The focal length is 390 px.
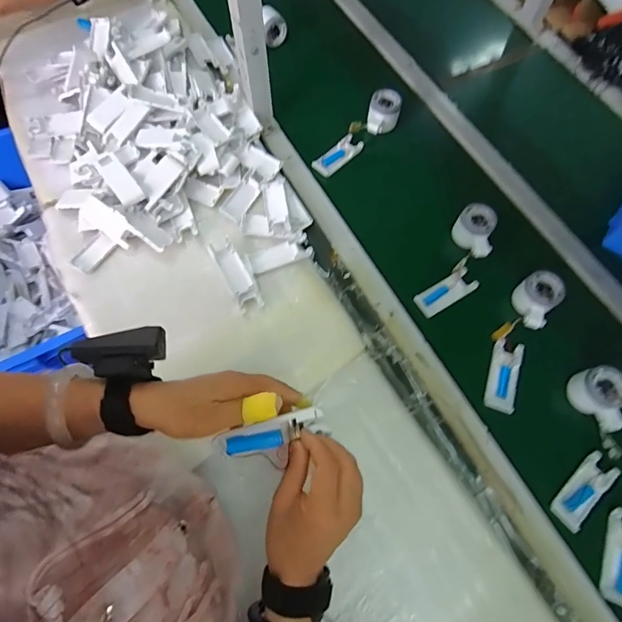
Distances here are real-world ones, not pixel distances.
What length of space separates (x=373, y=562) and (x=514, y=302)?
435 millimetres

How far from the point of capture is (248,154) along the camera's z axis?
27.84 inches

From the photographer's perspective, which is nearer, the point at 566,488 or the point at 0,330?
the point at 566,488

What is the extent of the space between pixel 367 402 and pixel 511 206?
0.491 meters

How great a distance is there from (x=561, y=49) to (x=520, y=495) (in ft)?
3.057

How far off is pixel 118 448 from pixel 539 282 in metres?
0.621

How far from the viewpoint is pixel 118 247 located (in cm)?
64.7

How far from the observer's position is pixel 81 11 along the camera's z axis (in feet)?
2.688

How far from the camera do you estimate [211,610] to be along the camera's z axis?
0.297 metres

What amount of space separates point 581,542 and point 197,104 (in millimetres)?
899

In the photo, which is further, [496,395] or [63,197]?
[63,197]

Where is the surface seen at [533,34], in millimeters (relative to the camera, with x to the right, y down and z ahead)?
(523, -650, 897)

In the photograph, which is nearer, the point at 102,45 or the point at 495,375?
the point at 495,375

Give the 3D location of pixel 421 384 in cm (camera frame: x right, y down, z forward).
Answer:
(16.5, 10.9, 58.5)

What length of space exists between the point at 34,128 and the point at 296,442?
758 millimetres

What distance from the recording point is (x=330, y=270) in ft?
2.116

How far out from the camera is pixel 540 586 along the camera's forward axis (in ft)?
1.616

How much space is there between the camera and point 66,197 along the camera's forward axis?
671 millimetres

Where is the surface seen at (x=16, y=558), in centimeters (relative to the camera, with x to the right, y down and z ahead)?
(-16.7, 14.0, 22.8)

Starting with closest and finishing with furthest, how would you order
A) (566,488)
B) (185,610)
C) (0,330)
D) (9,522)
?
1. (9,522)
2. (185,610)
3. (566,488)
4. (0,330)

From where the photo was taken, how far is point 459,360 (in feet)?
2.751

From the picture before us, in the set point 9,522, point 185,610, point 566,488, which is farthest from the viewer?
point 566,488

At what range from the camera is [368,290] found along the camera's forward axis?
25.18 inches
